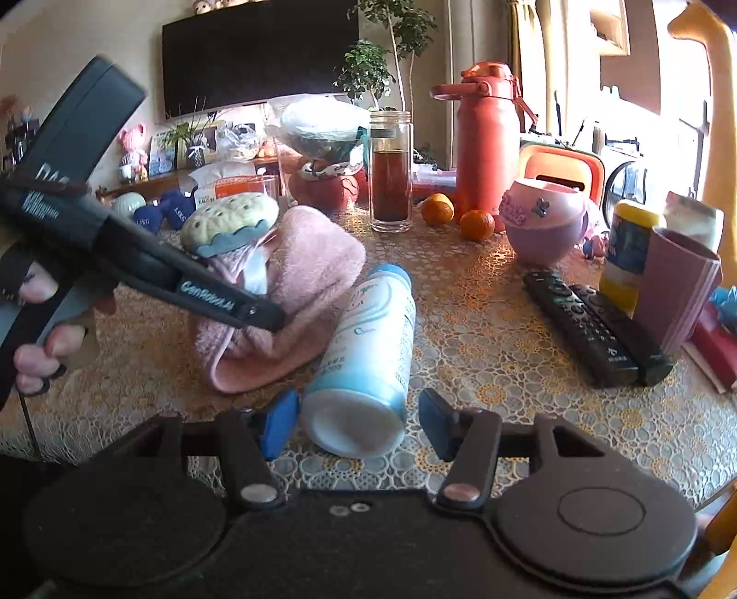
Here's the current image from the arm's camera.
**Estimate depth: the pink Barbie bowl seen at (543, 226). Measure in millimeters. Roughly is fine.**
329

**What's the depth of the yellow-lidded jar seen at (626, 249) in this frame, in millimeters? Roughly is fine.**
254

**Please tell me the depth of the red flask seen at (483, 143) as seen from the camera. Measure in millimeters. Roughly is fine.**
426

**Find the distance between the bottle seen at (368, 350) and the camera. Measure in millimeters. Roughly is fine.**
147

